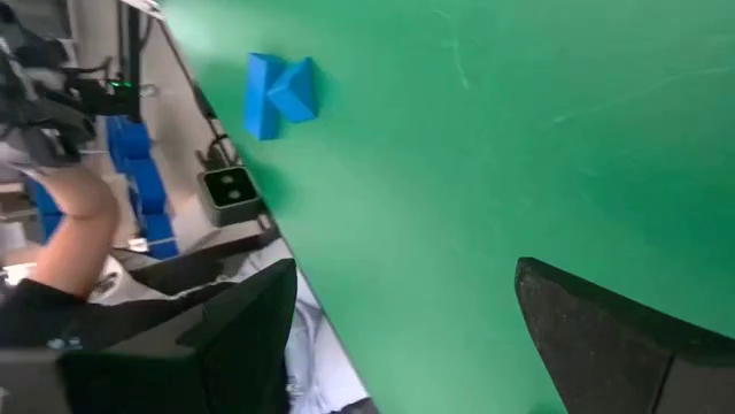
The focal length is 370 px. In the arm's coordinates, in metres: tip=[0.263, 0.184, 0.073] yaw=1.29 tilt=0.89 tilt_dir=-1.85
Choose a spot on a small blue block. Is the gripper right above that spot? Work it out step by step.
Small blue block: at (292, 91)
Spot straight below the gripper: (529, 215)
Offset right in the image ≈ -0.166 m
Offset up in the image ≈ 0.043 m
Image right, in the arm's axes = (cos(yaw), sin(yaw)) = (cos(1.29), sin(1.29)) = (0.277, 0.961)
Image up, in the arm's axes = (-sin(yaw), cos(yaw)) = (-0.961, 0.277)
Move = offset right * image right + offset up * image up = -0.166 * (0.277, 0.961) + 0.043 * (-0.961, 0.277) = (-0.087, -0.148) m
Goal = tip + move = (0.263, 0.184) + (-0.087, -0.148) = (0.176, 0.036) m
Distance to move = sqrt((-0.087)^2 + (-0.148)^2) = 0.172 m
Lined up (within 0.02 m)? 0.172 >= 0.02, so no
